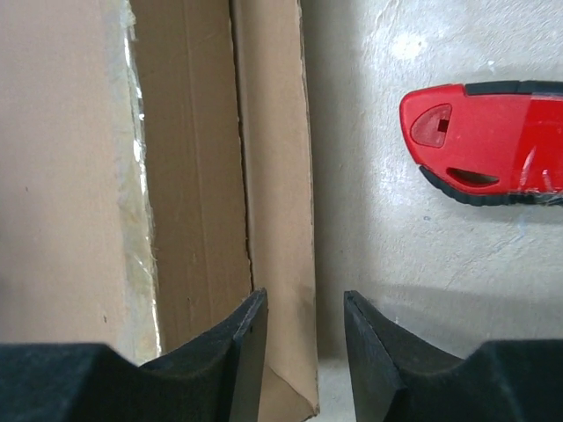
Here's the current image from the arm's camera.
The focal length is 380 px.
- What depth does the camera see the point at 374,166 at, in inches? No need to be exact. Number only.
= 6
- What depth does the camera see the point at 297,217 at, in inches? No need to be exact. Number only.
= 6
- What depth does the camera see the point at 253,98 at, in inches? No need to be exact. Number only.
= 7
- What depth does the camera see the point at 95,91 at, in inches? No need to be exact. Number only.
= 7
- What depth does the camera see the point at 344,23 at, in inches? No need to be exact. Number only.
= 6
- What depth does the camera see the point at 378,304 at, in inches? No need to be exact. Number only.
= 6
